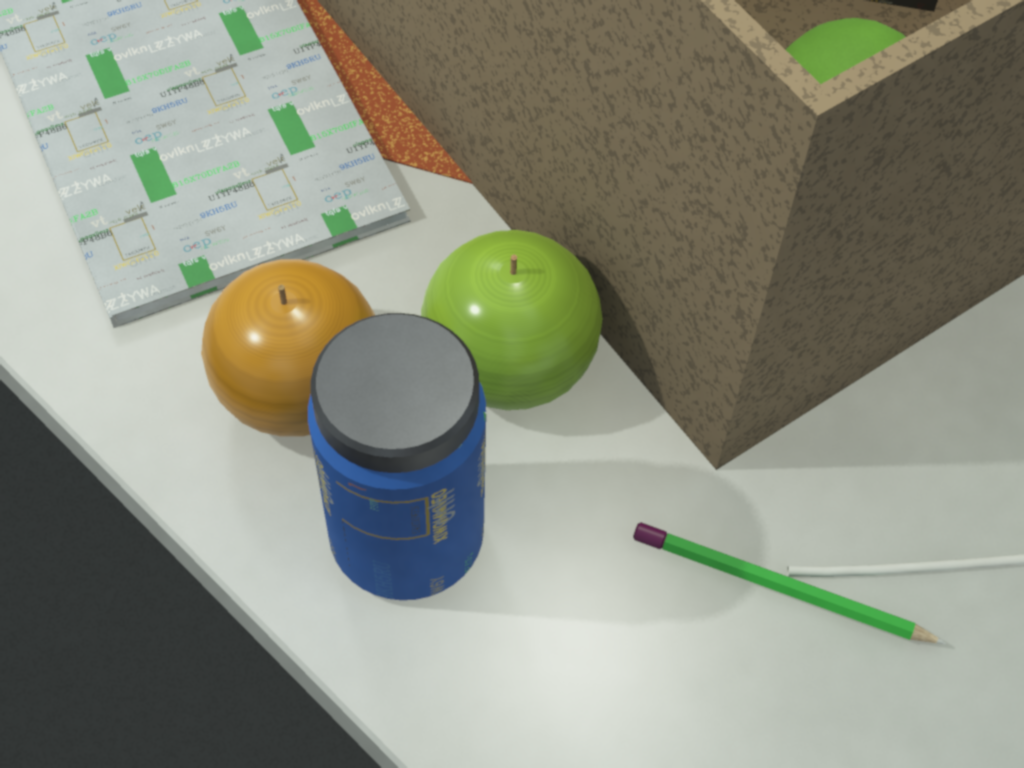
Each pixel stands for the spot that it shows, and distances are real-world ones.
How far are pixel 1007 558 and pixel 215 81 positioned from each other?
41.1 centimetres

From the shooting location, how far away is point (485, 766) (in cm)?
58.3

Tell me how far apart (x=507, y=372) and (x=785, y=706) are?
16.5cm

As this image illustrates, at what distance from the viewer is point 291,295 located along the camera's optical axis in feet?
1.998

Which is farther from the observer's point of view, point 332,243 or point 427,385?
point 332,243

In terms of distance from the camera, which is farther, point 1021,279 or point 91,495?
point 91,495

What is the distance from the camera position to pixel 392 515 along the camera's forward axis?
0.546 metres

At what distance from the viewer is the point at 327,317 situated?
23.94 inches

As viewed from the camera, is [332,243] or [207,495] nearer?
[207,495]

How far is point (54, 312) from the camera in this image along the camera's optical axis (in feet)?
2.234

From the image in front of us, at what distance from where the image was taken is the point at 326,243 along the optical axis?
0.699 meters

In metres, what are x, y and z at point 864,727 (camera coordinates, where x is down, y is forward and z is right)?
(0.129, 0.594, 0.132)

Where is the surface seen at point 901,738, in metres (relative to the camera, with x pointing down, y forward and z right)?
(0.133, 0.592, 0.146)

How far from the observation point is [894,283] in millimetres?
609

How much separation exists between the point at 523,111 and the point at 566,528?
168 millimetres

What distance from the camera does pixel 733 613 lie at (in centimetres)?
61.6

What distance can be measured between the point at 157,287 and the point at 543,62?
19.9 centimetres

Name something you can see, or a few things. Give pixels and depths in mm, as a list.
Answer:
- pencil (782, 584): 615 mm
